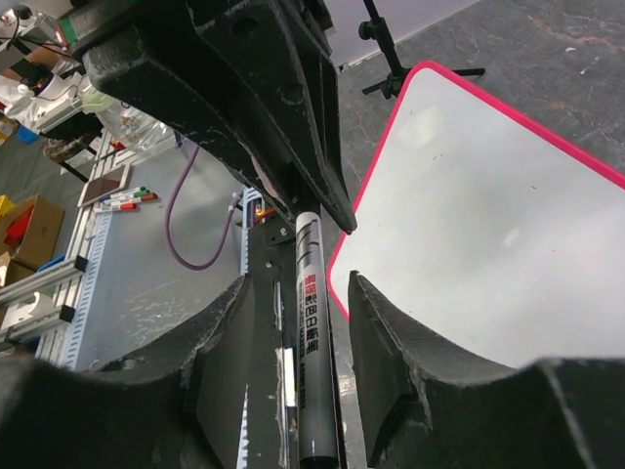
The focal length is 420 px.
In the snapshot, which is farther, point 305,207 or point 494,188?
point 494,188

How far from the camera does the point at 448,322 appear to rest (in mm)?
354

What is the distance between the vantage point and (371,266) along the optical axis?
1.447 ft

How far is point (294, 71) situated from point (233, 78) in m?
0.03

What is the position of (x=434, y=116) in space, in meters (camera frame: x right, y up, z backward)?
(0.103, 0.099, -0.358)

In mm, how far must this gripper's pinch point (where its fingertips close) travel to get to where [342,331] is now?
372

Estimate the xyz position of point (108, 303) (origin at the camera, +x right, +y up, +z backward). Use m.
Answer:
(-0.364, -0.123, -0.745)

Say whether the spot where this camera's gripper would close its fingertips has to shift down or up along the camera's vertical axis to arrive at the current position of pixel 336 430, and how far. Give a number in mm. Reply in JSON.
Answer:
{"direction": "down", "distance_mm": 36}

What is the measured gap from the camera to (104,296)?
2.495 feet

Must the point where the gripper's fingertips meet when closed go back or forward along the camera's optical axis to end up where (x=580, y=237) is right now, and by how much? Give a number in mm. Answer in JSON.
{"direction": "forward", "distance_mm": 109}

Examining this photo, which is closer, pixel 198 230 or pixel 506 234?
pixel 506 234

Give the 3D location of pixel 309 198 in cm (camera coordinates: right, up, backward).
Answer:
(-0.1, 1.5, -17.6)

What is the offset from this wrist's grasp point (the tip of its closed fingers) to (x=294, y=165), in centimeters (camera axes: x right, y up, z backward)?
(-0.4, 4.6, -2.8)

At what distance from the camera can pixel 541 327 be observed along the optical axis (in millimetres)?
282

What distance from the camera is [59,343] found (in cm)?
75.3

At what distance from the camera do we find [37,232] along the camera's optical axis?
100.66 inches

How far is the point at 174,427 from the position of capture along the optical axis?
0.188 feet

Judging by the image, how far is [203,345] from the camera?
0.273 feet

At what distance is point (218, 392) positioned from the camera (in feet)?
0.27

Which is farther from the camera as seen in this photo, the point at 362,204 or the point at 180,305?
the point at 180,305

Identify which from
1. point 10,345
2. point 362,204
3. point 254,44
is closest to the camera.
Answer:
point 254,44

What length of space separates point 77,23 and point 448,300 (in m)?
0.32

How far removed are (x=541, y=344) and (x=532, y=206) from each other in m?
0.09

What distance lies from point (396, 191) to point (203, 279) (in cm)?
37.8

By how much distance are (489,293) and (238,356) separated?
259 millimetres

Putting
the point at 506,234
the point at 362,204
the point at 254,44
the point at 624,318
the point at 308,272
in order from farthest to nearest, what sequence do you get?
the point at 362,204
the point at 506,234
the point at 624,318
the point at 308,272
the point at 254,44

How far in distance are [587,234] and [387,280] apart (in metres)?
0.19
